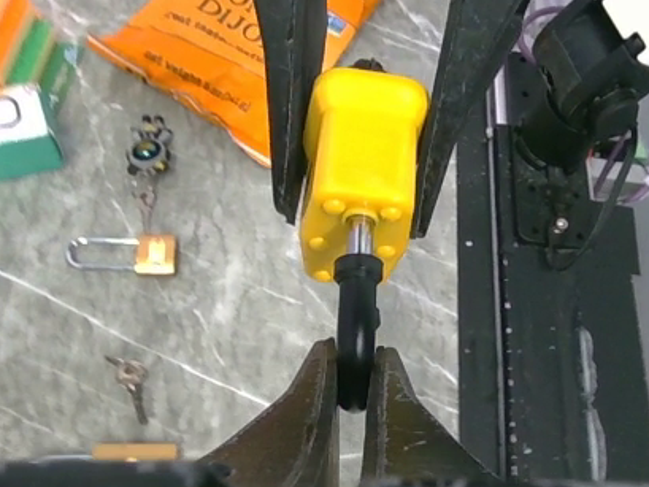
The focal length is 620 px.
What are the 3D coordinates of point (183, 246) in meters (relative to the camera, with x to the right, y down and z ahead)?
(-0.102, 0.003, 0.468)

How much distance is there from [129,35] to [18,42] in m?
0.078

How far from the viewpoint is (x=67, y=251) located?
451 mm

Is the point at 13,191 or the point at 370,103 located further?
the point at 13,191

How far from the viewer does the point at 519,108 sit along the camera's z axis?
552 mm

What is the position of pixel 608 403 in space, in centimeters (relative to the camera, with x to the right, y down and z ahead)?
(21.7, 12.2, 44.7)

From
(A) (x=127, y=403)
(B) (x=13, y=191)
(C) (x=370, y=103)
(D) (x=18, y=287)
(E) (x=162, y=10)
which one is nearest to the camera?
(C) (x=370, y=103)

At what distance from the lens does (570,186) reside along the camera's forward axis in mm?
521

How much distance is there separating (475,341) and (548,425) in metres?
0.082

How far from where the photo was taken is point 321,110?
0.483 feet

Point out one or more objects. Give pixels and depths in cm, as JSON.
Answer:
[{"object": "smaller padlock", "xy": [137, 254], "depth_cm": 45.1}]

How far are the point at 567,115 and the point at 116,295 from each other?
0.346 m

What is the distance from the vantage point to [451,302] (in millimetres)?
473

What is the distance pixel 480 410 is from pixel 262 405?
158 mm

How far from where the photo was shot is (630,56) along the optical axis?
15.69 inches

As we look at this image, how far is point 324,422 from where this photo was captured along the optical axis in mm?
96

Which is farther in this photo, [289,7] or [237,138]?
[237,138]

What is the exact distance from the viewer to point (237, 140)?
49.5 cm
